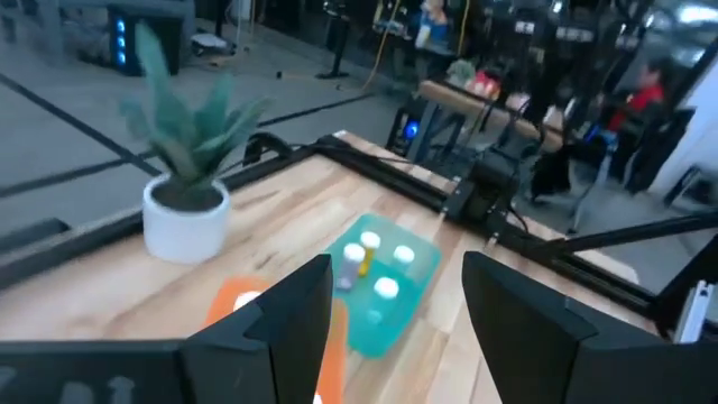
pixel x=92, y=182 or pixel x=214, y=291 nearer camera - Pixel x=214, y=291
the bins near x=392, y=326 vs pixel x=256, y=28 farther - Pixel x=256, y=28
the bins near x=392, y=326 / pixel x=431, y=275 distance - 0.5 feet
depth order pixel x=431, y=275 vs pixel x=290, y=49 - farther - Pixel x=290, y=49
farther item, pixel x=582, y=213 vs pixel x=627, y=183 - Pixel x=582, y=213
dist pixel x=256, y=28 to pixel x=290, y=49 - 2.0 feet
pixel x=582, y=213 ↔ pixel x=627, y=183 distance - 2.1 feet
